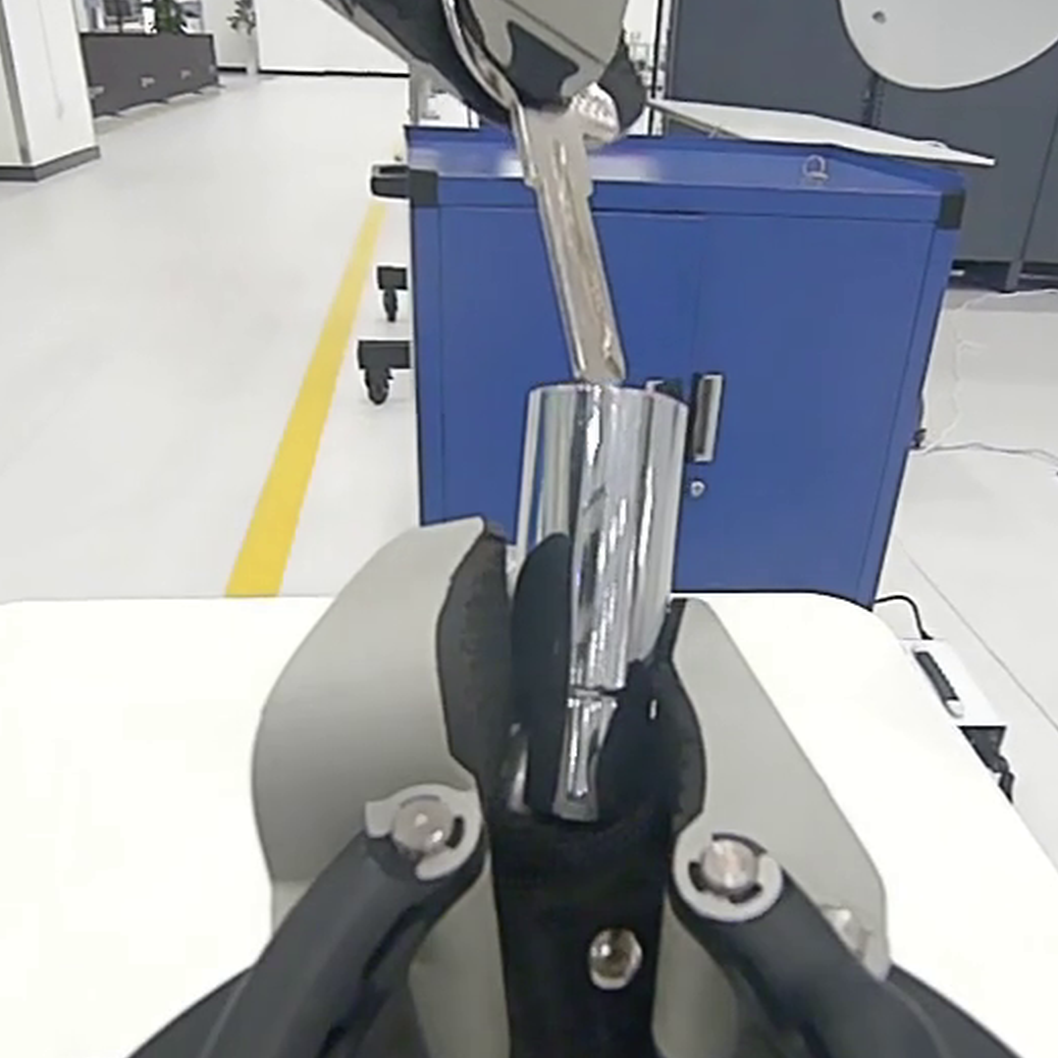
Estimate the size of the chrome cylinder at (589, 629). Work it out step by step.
True span ~ 5.0 cm
Edge pixels: (573, 819), (611, 386)
Span in pixels = sqrt((611 - 573)**2 + (819 - 386)**2) = 435 px
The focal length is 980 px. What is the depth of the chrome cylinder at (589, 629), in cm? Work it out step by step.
Depth = focal length * true span / span in pixels = 980 * 5.0 / 435 = 11.3 cm
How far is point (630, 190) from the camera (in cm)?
104.5
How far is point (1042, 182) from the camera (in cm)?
400.7
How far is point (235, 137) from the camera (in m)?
6.052
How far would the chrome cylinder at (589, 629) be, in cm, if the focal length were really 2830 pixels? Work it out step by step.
Depth = focal length * true span / span in pixels = 2830 * 5.0 / 435 = 32.5 cm
